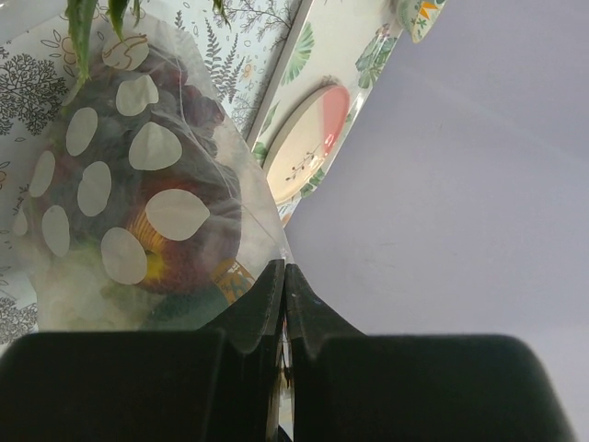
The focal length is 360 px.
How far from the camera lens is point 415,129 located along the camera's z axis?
2.255ft

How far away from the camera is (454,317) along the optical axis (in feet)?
2.299

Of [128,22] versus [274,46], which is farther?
[274,46]

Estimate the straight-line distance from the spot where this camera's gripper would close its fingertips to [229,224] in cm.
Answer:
4.0

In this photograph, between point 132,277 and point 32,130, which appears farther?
point 32,130

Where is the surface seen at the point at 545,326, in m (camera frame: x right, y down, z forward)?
(0.462, 0.182, 0.638)

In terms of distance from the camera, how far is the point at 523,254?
2.093 ft

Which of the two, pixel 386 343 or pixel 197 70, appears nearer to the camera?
pixel 386 343

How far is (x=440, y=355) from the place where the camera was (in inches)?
1.27

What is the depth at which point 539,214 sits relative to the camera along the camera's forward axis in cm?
62.0

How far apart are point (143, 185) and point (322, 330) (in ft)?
0.459

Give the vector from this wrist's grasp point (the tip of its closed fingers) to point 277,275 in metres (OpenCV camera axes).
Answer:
(-0.002, -0.001, -0.027)

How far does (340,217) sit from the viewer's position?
0.771 m

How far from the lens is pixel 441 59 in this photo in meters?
0.655

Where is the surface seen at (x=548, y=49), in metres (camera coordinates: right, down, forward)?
(0.430, -0.289, 0.589)

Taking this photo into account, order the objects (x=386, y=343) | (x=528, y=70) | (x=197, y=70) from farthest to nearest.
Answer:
(x=528, y=70) > (x=197, y=70) > (x=386, y=343)

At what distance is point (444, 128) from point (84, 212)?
0.642m

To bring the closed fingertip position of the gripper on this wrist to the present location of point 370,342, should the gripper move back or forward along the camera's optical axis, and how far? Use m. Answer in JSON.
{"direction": "back", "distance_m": 0.116}

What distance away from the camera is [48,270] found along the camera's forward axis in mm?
210

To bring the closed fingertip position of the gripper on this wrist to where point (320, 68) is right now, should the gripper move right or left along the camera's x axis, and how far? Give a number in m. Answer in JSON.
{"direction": "right", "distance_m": 0.045}

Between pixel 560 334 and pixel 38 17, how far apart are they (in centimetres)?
81.7

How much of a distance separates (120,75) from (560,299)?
740 mm

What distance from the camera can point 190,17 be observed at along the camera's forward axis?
0.275 m

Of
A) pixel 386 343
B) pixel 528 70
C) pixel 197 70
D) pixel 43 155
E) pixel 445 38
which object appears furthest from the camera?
pixel 445 38

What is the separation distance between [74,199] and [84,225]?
0.060 feet

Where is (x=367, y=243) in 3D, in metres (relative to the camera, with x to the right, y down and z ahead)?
(0.168, 0.040, 0.754)

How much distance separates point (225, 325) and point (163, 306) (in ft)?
0.337
